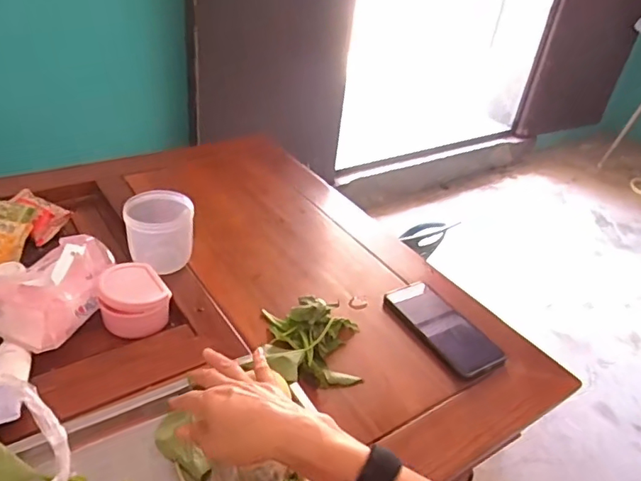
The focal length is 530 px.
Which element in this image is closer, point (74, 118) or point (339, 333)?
point (339, 333)

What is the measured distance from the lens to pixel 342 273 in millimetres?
792

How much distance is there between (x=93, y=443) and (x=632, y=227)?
2617 mm

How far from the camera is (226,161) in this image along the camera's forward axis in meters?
1.06

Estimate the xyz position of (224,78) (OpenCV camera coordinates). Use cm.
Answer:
(-31.0, -52.3, 171.6)

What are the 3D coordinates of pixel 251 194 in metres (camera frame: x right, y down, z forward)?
(-0.123, -0.082, 0.947)

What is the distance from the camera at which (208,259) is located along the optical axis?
2.551 feet

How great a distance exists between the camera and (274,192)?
96.2cm

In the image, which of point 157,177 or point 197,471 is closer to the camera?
point 197,471

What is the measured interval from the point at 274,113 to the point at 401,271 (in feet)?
3.77

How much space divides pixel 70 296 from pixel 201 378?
10.42 inches

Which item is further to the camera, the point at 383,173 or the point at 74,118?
the point at 383,173

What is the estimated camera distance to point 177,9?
154.2 centimetres

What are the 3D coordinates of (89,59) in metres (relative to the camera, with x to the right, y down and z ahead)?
(-0.643, -0.505, 1.481)

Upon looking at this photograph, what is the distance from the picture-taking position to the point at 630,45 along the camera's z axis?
2204 millimetres

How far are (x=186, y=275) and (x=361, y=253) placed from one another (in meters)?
0.27

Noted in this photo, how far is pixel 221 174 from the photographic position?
1000 mm

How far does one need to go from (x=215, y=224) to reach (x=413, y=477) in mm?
566

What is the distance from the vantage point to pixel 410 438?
0.56m

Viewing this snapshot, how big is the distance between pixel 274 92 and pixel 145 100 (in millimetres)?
428

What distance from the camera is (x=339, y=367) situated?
631 millimetres

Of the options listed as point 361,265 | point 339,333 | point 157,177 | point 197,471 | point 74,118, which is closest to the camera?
point 197,471

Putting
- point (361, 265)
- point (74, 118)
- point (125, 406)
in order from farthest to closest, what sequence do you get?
point (74, 118) > point (361, 265) > point (125, 406)
